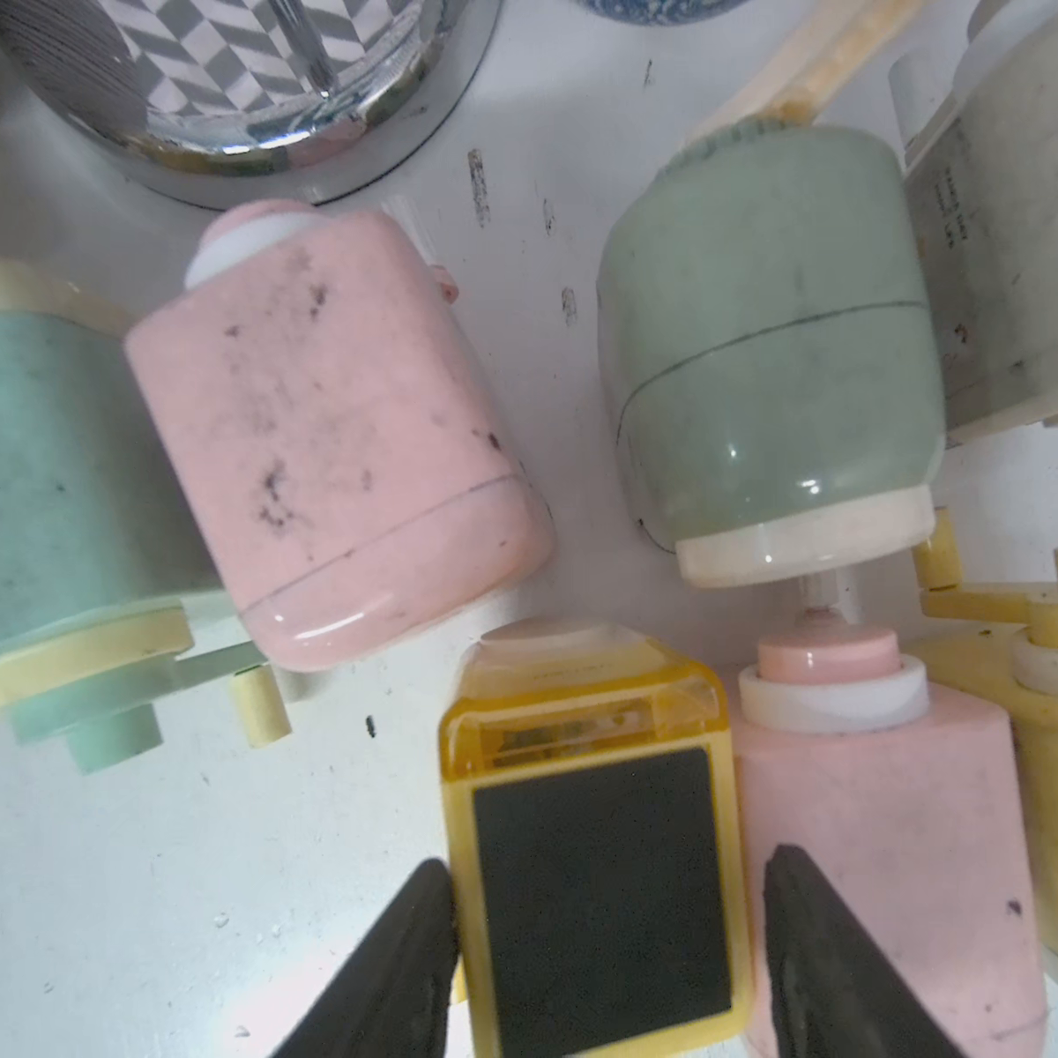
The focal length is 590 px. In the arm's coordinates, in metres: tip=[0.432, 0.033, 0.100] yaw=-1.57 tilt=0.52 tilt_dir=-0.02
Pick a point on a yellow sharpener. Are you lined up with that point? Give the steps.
Yellow sharpener: at (598, 924)
Where the gripper would land: (577, 879)
Error right in the image ≈ 0.002 m
Error up in the image ≈ -0.002 m
Image right, in the arm's axes = (cos(yaw), sin(yaw)) = (cos(-1.57), sin(-1.57)) = (0.001, -1.000)
Image up, in the arm's axes = (-sin(yaw), cos(yaw)) = (1.000, 0.001)
Move = error right · image right + error up · image up = 0.002 · (0.001, -1.000) + (-0.002) · (1.000, 0.001) = (-0.002, -0.002) m
Target = tip + move = (0.432, 0.033) + (-0.002, -0.002) = (0.430, 0.031) m
Length of the move = √((-0.002)² + (-0.002)²) = 0.003 m
Lined up (within 0.02 m)? 0.003 < 0.02, so yes
